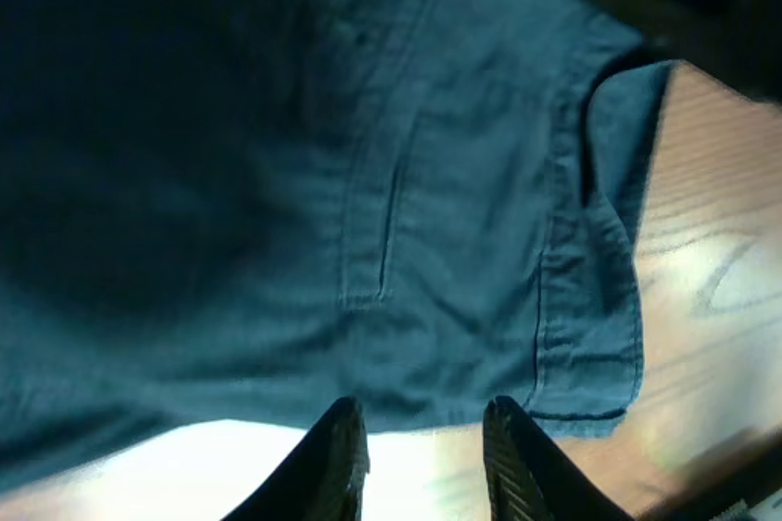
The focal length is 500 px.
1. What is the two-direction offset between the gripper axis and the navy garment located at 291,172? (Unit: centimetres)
4.4 to the left, 2.1 up
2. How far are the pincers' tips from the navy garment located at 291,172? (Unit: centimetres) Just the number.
10.3
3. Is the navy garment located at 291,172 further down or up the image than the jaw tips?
up
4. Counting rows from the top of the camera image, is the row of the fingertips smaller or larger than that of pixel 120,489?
smaller
